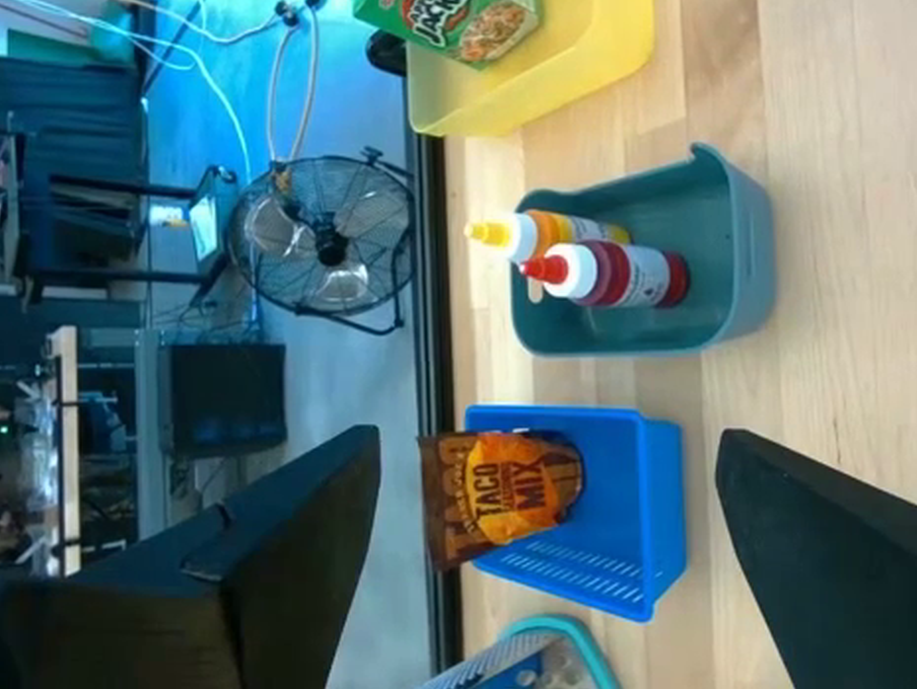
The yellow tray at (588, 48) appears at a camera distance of 373 mm.
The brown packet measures 70 mm across.
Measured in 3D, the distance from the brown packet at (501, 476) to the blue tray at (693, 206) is 202 mm.
